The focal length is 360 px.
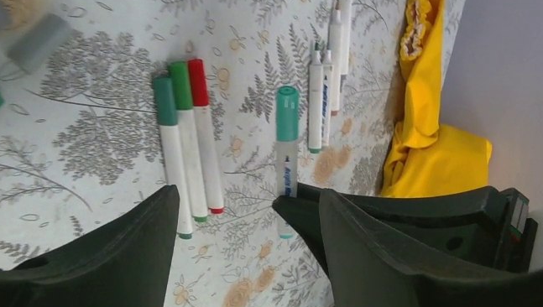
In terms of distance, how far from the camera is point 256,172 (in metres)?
0.327

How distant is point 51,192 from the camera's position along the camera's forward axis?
19.3cm

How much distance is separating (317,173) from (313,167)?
0.046ft

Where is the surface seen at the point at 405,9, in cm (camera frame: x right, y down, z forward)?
(17.3, -18.6, 46.8)

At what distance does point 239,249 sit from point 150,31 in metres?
0.212

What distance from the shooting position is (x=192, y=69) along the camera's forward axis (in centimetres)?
23.4

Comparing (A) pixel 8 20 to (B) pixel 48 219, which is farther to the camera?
(B) pixel 48 219

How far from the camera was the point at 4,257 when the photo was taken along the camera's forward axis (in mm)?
184

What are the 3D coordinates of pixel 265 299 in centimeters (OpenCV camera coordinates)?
(-0.7, 16.3, 40.2)

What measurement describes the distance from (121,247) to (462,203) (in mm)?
164

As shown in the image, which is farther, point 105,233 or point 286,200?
point 286,200

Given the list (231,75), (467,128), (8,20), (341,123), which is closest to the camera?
(8,20)

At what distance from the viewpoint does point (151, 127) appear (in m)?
0.230

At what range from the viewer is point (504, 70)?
25.87 inches

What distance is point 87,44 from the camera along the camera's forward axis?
0.610ft

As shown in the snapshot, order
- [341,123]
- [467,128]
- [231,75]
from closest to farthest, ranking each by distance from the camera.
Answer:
[231,75], [341,123], [467,128]

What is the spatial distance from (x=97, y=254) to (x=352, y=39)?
0.367 m

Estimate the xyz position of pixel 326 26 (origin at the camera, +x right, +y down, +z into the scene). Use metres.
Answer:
(0.052, -0.122, 0.346)

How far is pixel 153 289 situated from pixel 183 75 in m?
0.151

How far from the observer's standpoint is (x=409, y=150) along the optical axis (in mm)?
557

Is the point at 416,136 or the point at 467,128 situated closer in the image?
the point at 416,136

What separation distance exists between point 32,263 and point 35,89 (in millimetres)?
135

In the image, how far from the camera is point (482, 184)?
59.3cm
